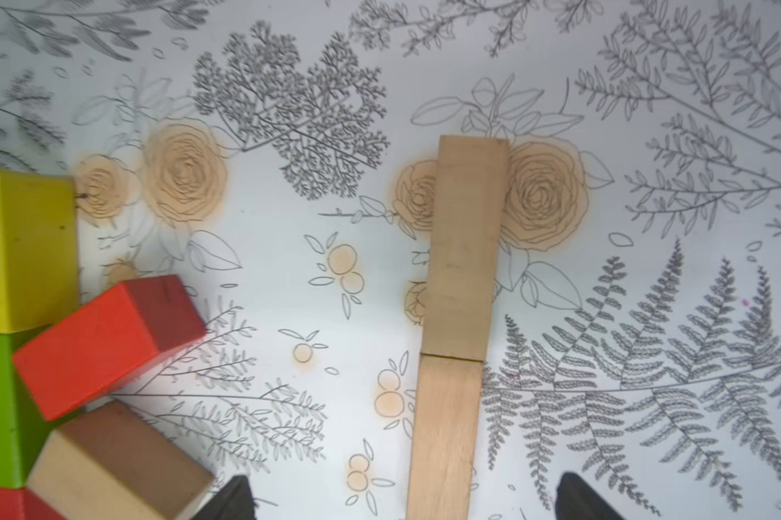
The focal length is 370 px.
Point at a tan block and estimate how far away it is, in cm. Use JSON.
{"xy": [451, 379], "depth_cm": 14.0}
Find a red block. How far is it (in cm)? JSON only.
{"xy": [141, 319], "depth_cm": 13.6}
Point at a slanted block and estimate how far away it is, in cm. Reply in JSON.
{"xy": [3, 212], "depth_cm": 13.9}
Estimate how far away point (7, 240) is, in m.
0.141
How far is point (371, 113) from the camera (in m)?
0.147
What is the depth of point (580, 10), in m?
0.135
